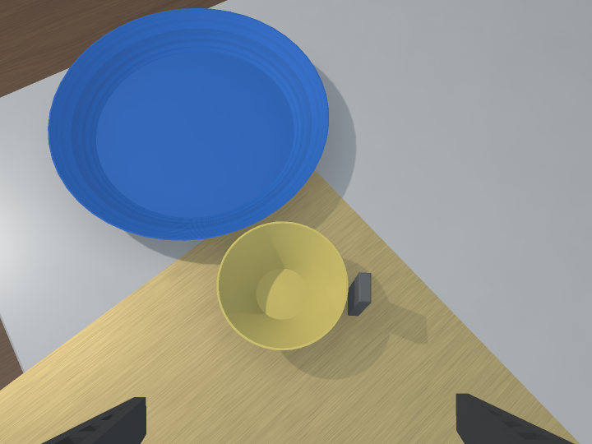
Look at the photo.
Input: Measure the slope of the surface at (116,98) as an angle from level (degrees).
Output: 0°
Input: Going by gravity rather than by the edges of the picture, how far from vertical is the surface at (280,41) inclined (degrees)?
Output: 48°
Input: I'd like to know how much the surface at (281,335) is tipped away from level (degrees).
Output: 54°
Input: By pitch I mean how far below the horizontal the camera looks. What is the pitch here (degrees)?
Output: 68°
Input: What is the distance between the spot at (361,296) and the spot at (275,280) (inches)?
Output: 3in
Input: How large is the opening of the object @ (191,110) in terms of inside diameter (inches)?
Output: 9in
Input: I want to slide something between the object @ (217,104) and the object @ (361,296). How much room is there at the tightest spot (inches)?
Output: 3in
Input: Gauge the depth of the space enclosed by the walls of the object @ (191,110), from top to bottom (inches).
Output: 1in
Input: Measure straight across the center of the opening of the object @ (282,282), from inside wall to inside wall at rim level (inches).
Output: 4in
